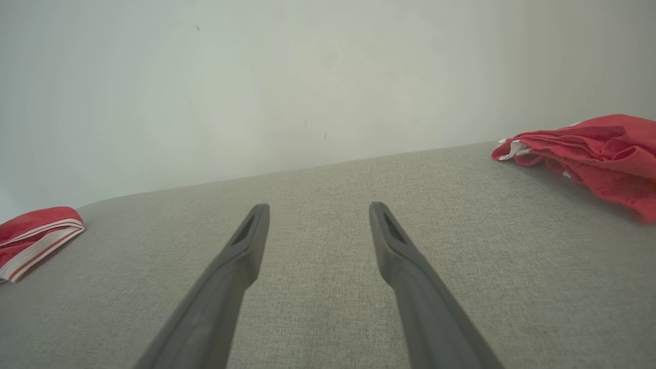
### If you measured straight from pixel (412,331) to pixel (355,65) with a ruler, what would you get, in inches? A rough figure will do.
19

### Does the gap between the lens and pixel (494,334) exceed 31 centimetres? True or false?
false

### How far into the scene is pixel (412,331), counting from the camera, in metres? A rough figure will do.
0.07

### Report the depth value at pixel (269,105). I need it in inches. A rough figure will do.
20

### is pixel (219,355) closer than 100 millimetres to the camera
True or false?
true

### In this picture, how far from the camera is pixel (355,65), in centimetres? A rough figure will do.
46

